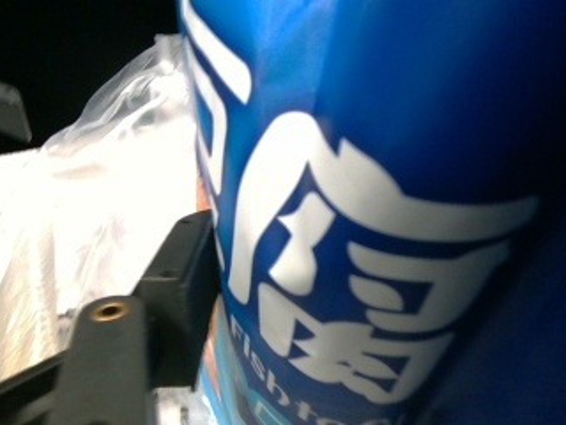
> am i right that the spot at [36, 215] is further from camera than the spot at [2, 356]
Yes
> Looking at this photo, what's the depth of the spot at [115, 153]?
That's 7.1 inches.
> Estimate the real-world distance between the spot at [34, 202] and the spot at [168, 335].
About 3.8 inches.
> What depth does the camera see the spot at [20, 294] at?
Its depth is about 4.4 inches.
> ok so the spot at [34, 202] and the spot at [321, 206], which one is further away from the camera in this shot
That's the spot at [34, 202].
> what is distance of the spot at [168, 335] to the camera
It's about 2.8 inches away.
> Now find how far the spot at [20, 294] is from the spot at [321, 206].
I get 4.3 inches.
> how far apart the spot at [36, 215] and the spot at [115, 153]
2.3 inches or so.
